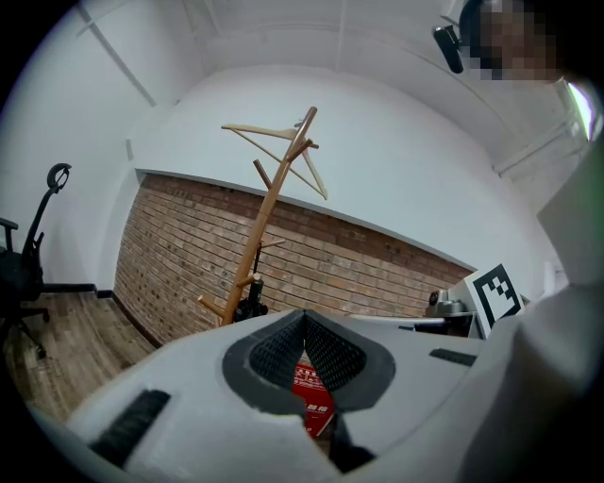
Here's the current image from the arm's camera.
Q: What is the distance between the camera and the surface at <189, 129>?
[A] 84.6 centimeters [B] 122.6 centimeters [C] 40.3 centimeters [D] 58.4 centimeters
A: [A] 84.6 centimeters
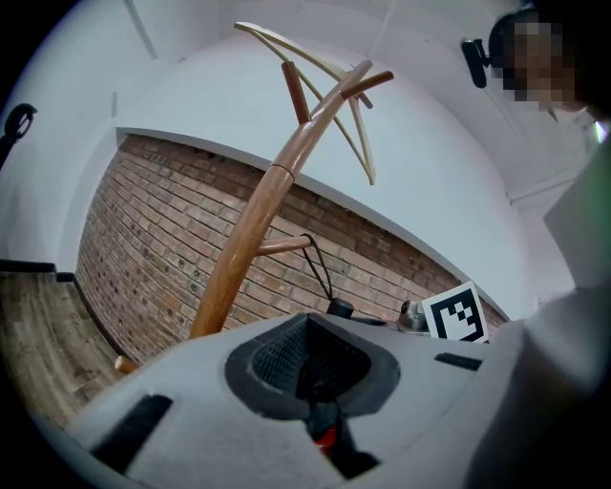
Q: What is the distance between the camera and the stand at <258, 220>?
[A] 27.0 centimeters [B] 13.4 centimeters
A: [B] 13.4 centimeters
